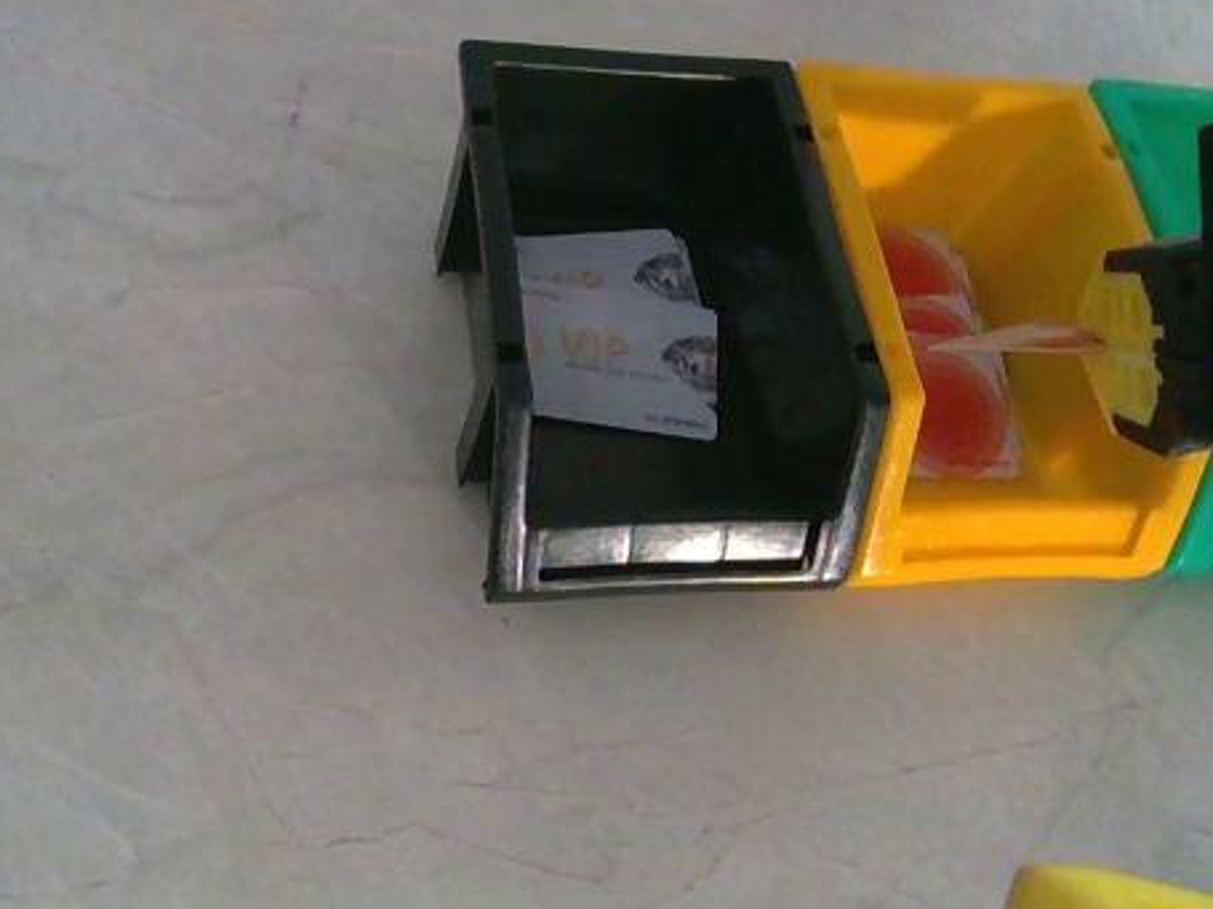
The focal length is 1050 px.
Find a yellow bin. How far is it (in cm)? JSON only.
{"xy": [1003, 166], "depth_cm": 41.1}
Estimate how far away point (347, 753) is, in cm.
32.5
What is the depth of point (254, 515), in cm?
35.2
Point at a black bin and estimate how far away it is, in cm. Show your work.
Pixel: (582, 139)
Edges: (650, 57), (673, 587)
Size in pixels = sqrt((673 - 650)^2 + (587 - 57)^2) = 530 px
Actual size ≈ 18.2 cm
Depth = focal length * actual size / size in pixels = 1050 * 18.2 / 530 = 36.1 cm
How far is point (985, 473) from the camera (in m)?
0.400
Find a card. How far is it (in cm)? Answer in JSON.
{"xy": [625, 361], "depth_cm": 39.1}
